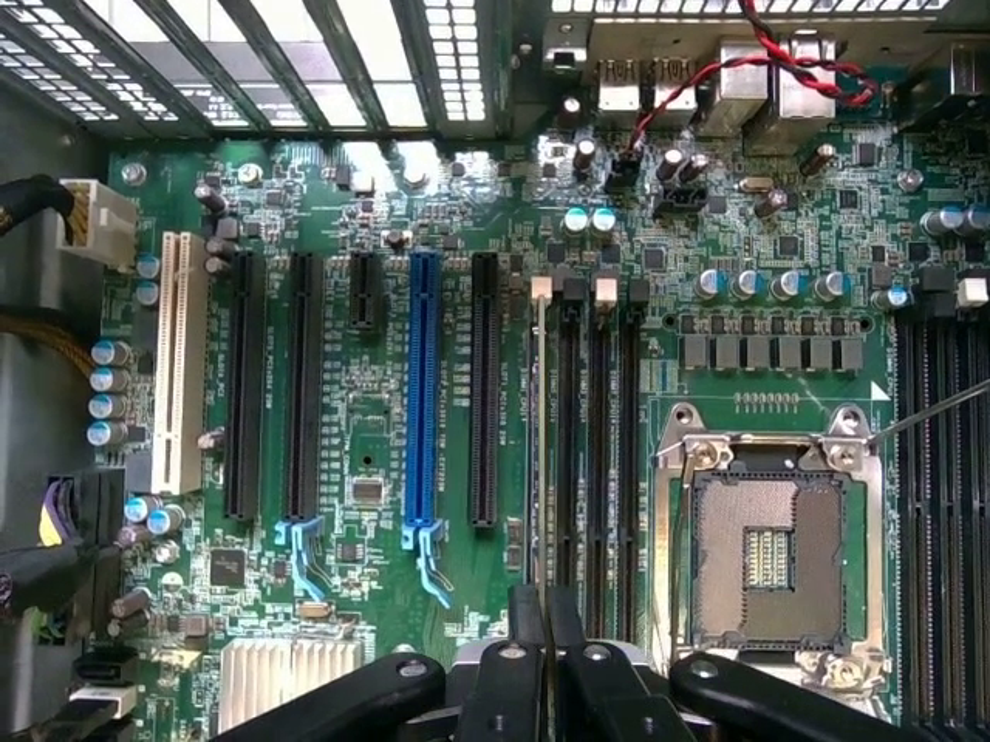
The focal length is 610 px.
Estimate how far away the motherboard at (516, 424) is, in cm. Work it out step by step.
True span ~ 27.3 cm
Edge pixels: (90, 437), (896, 414)
Apparent span = sqrt((896 - 90)**2 + (437 - 414)**2) = 806 px
Depth = focal length * true span / apparent span = 610 * 27.3 / 806 = 20.7 cm
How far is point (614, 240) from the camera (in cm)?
21.1
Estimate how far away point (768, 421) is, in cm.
20.6
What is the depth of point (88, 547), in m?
0.193
